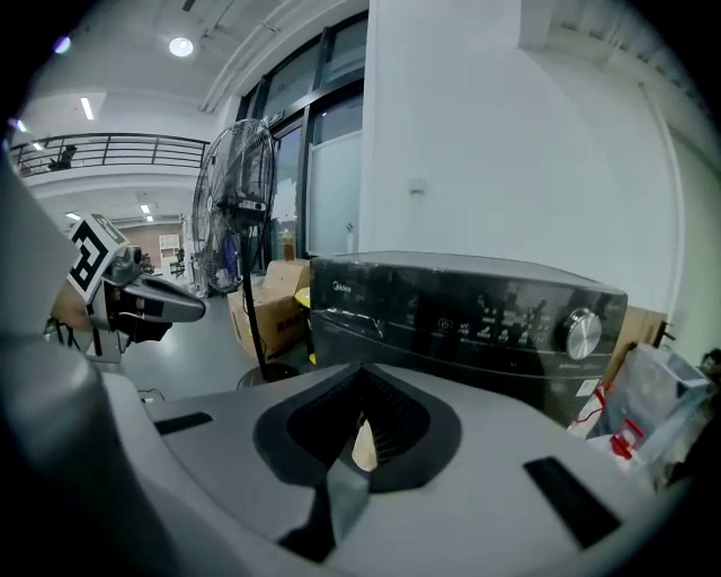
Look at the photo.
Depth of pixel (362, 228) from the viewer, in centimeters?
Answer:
111.1 centimeters
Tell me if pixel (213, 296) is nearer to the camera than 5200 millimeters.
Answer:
yep
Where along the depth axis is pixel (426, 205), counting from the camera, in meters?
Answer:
0.891 meters
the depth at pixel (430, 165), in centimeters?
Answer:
82.3 centimeters
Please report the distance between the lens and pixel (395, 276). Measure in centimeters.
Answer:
25.1 centimeters
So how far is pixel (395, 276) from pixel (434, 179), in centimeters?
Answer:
88.3 centimeters
